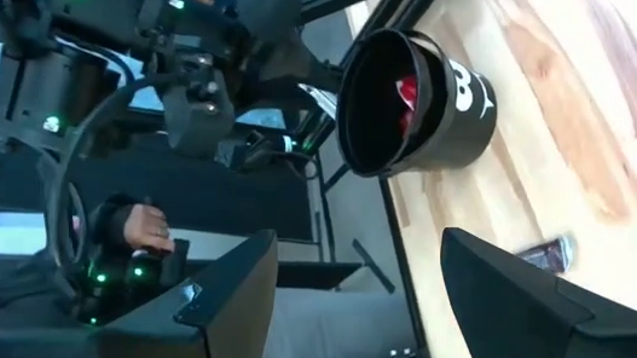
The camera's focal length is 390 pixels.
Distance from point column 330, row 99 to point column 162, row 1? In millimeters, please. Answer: 343 millimetres
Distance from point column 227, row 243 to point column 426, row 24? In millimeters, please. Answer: 2146 millimetres
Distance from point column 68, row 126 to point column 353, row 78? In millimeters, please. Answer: 282 millimetres
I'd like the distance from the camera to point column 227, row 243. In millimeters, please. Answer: 2441 millimetres
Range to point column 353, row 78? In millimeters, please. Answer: 440 millimetres
